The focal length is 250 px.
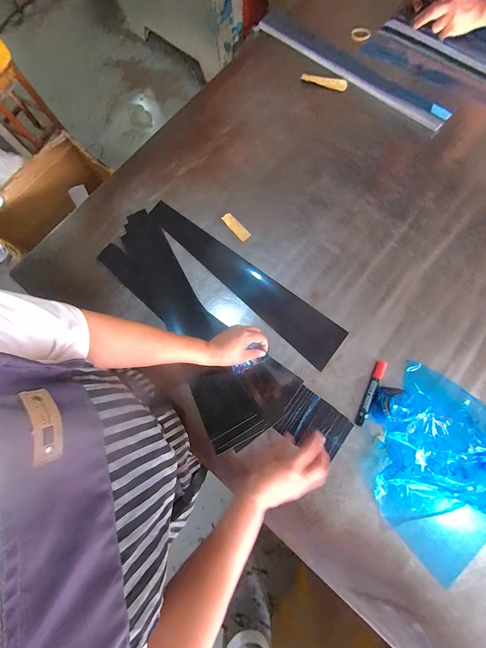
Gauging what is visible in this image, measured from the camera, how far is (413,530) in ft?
1.510

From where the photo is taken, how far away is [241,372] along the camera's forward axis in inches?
20.31

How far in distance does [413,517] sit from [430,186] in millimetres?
715

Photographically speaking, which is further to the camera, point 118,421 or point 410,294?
point 410,294

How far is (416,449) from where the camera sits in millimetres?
456

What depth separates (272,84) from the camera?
715 millimetres

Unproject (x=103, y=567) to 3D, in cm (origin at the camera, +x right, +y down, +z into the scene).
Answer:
(-10.9, 19.0, 19.3)

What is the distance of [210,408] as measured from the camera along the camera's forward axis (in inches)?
20.20

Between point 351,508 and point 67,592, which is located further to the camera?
point 351,508

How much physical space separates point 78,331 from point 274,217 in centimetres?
48.4

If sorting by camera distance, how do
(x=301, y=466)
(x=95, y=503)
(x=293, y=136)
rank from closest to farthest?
(x=95, y=503) < (x=301, y=466) < (x=293, y=136)

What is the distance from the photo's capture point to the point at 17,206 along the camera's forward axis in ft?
2.992

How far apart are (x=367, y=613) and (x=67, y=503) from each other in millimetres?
575

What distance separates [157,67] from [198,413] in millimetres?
2424

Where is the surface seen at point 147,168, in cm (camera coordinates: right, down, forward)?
(-25.2, -41.0, 65.3)

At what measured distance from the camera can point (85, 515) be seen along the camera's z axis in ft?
0.642

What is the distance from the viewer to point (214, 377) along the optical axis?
1.731 ft

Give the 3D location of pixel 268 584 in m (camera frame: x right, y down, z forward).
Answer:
(0.121, 1.239, 1.174)

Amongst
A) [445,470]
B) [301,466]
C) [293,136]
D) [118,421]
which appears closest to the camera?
[118,421]

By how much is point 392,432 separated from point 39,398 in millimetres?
553

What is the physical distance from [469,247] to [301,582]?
1.419 m

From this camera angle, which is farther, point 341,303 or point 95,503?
point 341,303

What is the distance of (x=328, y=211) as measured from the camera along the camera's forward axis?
0.594 metres
